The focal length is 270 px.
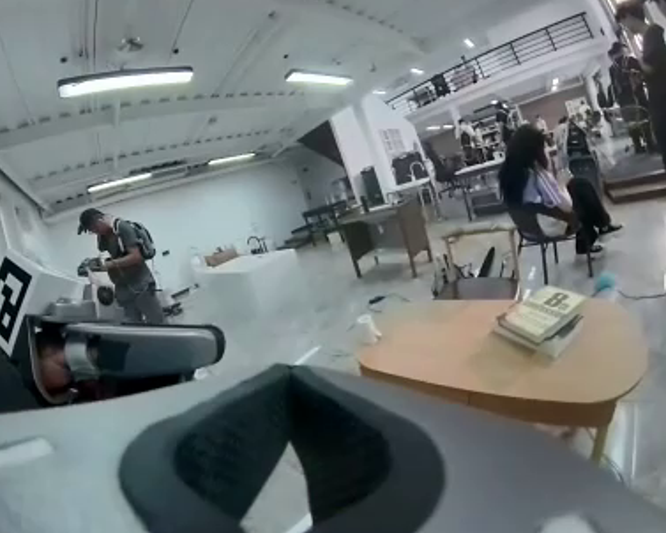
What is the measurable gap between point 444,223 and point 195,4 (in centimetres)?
427.6

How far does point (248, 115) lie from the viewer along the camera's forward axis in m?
3.922

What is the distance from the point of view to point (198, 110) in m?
2.904

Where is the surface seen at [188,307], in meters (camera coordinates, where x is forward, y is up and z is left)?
(4.338, -0.796, 2.551)

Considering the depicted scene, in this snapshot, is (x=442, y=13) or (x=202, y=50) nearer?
(x=202, y=50)

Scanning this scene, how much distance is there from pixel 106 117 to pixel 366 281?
3.612 m

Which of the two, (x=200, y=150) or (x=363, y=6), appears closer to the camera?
(x=363, y=6)

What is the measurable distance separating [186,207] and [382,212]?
3.497 meters

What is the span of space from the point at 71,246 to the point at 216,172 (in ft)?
9.702

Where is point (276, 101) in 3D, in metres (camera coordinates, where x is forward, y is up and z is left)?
(3.755, 2.671, 0.860)

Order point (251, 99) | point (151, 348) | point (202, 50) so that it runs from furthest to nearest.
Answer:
1. point (251, 99)
2. point (202, 50)
3. point (151, 348)

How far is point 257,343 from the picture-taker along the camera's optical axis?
241.5cm

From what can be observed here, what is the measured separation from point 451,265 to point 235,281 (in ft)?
7.984

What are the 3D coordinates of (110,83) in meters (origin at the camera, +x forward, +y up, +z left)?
(1.395, 1.457, 1.767)

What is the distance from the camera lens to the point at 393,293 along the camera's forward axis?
2554 mm

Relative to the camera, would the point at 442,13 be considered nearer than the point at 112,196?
Yes

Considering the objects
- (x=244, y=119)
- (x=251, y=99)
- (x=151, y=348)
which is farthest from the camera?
(x=244, y=119)

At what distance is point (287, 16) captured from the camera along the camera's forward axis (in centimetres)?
192.8

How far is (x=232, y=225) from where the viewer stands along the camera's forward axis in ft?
15.351

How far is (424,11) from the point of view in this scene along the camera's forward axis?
2.444 m

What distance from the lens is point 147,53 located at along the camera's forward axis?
5.293 feet

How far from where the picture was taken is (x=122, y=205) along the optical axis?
3.606 m

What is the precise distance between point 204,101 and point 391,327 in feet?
11.898
